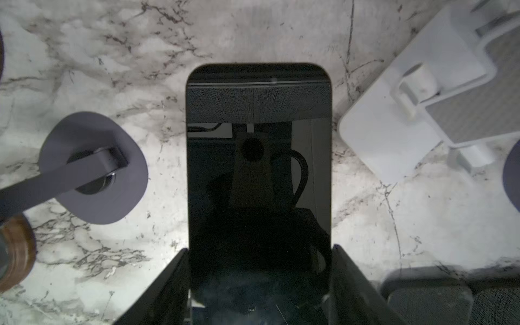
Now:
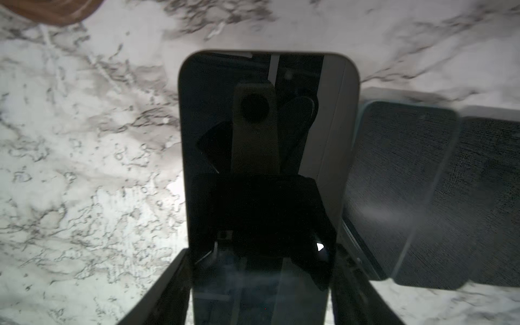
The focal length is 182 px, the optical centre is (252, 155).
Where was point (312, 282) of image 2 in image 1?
moved
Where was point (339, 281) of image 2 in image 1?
on the gripper
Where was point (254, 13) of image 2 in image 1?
[134, 258]
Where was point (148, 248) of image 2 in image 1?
out of view
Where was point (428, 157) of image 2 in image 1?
out of view
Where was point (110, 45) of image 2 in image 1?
[40, 292]
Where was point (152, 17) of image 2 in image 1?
[65, 271]
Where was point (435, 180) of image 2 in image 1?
out of view
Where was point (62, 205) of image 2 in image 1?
out of view
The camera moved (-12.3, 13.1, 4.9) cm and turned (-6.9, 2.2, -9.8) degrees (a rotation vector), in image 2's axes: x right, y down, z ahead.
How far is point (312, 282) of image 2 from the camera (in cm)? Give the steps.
Match in image 1: it moved, so can't triangulate
Estimated depth ≈ 9.2 cm
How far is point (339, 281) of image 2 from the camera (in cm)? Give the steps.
Match in image 1: it moves with the camera, so can't triangulate
Estimated depth ≈ 7.2 cm
